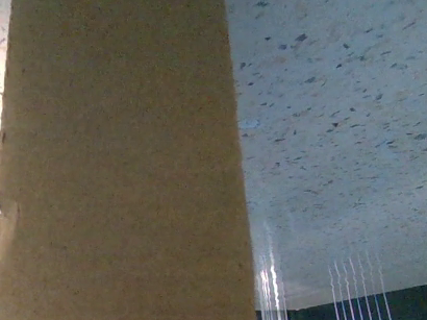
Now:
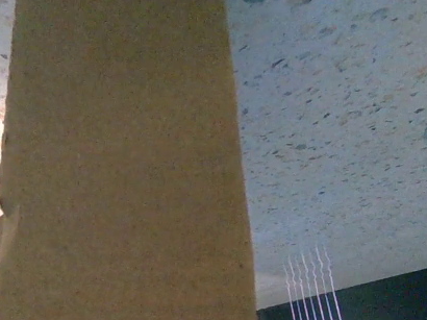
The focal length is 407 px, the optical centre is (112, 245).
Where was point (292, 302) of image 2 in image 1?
[336, 304]
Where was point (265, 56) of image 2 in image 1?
out of view
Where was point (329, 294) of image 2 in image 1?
[379, 296]
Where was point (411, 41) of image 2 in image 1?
out of view
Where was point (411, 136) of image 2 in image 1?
out of view
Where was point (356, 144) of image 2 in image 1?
out of view
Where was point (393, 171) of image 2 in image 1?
out of view
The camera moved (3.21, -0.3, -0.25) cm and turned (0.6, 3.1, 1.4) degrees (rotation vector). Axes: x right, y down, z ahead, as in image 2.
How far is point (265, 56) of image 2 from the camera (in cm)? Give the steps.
Match in image 1: out of view, so can't triangulate
Depth: about 11.0 cm
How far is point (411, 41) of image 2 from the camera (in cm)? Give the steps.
Match in image 1: out of view, so can't triangulate
Depth: about 10.8 cm
